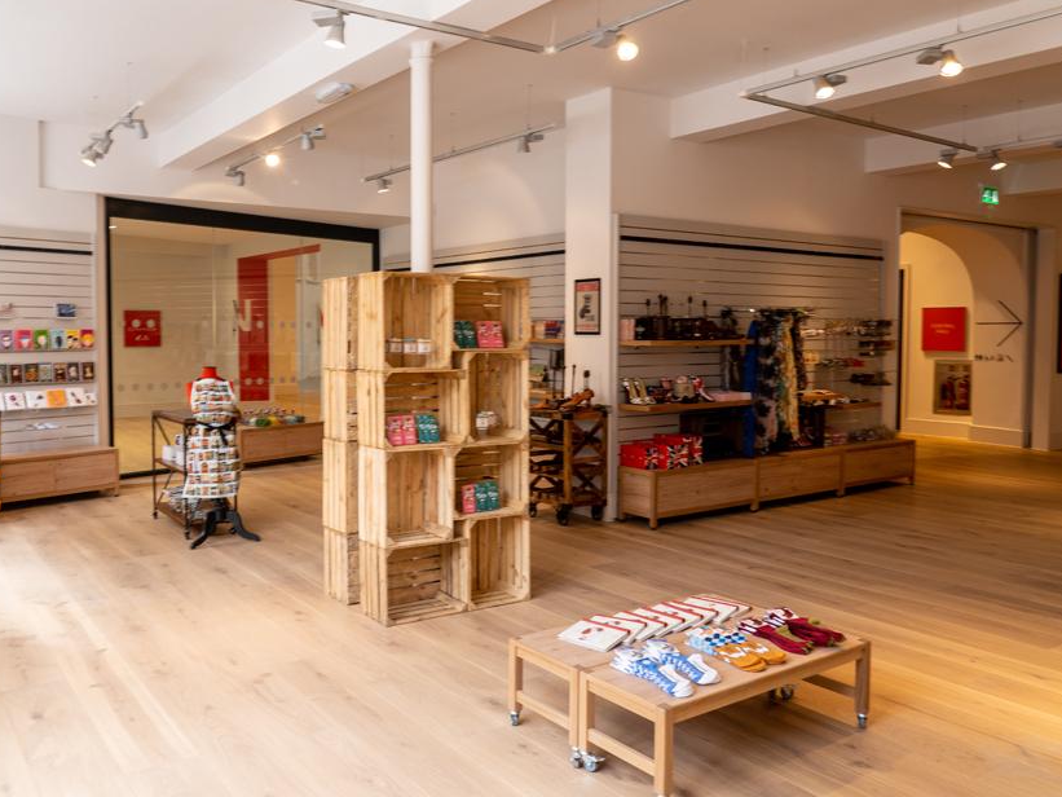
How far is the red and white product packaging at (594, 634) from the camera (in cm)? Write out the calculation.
Endpoints: (564, 629), (624, 643)
True size ≈ 25.8 cm
Size in the image = √((624 − 564)² + (643 − 629)²) = 62 px
Focal length ≈ 860 px
Depth = focal length × true size / size in the image = 860 × 25.8 / 62 = 357.9 cm
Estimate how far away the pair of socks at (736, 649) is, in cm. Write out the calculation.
Endpoints: (690, 630), (778, 665)
True size ≈ 37.7 cm
Size in the image = √((778 − 690)² + (665 − 630)²) = 95 px
Depth = focal length × true size / size in the image = 860 × 37.7 / 95 = 341.3 cm
